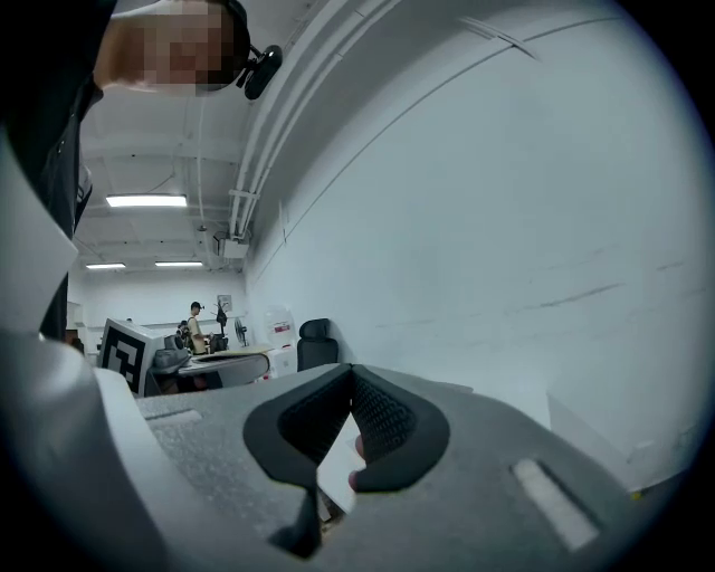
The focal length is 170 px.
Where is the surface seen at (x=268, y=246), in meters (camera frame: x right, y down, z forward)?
(-1.394, -0.609, 2.551)

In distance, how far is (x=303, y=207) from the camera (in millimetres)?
1572

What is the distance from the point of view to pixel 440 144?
581mm

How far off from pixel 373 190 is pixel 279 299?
6.141ft

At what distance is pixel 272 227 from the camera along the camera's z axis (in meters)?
2.390

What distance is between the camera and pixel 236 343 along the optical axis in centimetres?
444.1

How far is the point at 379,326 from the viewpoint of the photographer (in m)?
0.911

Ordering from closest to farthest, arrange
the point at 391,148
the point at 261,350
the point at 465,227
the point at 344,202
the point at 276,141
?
1. the point at 465,227
2. the point at 391,148
3. the point at 344,202
4. the point at 276,141
5. the point at 261,350

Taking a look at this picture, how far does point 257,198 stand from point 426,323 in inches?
89.87

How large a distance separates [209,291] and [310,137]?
16.696 feet

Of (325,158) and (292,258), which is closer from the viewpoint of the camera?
(325,158)

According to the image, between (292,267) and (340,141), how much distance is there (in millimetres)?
1313

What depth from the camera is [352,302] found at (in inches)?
42.16

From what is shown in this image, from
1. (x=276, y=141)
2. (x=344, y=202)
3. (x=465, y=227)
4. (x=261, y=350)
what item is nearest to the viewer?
(x=465, y=227)

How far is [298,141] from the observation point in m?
1.711

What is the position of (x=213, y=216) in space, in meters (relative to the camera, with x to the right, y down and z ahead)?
(-2.824, -1.361, 2.690)

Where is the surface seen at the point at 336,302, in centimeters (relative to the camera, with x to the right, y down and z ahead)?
(-12.5, 13.3, 119.8)

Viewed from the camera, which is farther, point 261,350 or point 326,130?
point 261,350

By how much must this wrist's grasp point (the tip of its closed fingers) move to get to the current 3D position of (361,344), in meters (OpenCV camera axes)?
(0.052, 0.330, 0.916)

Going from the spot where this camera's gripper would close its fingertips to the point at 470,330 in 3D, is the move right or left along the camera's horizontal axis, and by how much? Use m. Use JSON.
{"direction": "right", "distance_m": 0.453}

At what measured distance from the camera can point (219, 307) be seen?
2788mm

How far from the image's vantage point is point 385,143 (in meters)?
0.798

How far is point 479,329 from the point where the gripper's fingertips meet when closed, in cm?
65.1

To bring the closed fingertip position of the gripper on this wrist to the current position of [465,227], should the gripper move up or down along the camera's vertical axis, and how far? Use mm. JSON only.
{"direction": "up", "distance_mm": 269}

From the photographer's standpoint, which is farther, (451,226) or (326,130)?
(326,130)

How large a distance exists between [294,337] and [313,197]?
1503mm

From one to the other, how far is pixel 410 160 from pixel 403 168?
0.051 m
